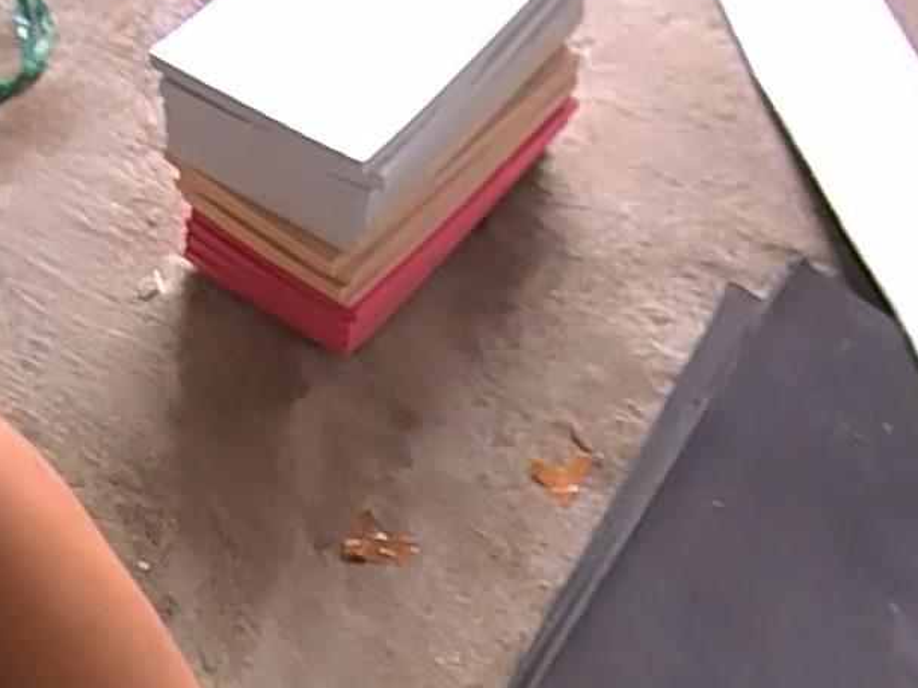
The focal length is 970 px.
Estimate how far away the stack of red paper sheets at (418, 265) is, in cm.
74.3
